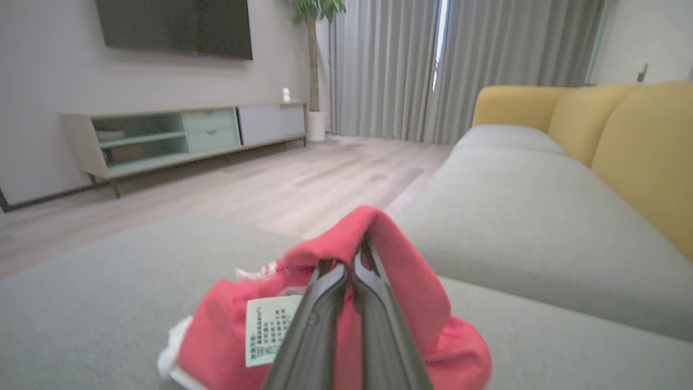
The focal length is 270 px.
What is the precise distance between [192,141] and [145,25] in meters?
0.776

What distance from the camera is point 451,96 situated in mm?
3139

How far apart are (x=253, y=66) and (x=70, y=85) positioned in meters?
1.515

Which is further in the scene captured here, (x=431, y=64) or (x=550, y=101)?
(x=431, y=64)

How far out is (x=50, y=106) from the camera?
1439mm

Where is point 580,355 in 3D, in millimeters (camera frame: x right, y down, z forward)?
(221, 131, 244)

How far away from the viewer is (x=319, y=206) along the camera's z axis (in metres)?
1.526

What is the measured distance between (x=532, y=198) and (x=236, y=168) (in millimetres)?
2165

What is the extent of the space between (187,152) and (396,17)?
2823 mm

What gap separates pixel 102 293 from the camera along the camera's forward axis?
0.316 m

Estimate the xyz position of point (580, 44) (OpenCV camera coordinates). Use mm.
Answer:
(2254, -1669, 2457)

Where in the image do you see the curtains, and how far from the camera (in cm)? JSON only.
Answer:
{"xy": [390, 65], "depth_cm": 331.9}

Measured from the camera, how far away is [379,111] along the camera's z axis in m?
3.587

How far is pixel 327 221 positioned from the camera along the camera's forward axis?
4.439 ft

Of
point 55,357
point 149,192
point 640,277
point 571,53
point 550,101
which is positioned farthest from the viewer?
point 571,53

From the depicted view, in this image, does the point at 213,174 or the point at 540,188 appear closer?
the point at 540,188

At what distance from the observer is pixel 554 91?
6.706 ft

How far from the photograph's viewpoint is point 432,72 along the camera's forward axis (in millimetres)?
3142
